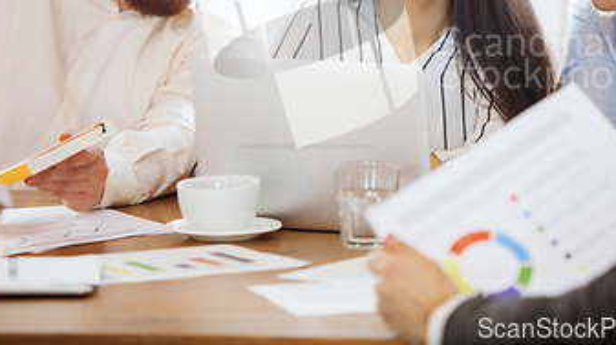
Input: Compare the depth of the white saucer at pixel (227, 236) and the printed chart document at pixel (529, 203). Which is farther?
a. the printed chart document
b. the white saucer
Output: b. the white saucer
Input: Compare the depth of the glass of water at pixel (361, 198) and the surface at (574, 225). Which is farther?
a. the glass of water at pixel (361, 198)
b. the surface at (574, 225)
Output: a. the glass of water at pixel (361, 198)
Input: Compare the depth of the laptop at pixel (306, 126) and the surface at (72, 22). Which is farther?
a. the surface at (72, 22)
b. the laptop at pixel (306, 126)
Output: a. the surface at (72, 22)
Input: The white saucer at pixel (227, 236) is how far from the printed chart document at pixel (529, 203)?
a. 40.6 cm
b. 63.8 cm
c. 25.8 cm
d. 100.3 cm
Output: a. 40.6 cm
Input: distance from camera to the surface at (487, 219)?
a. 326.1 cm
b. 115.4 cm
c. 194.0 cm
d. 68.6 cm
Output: b. 115.4 cm
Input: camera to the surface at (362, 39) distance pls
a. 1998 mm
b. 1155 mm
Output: a. 1998 mm
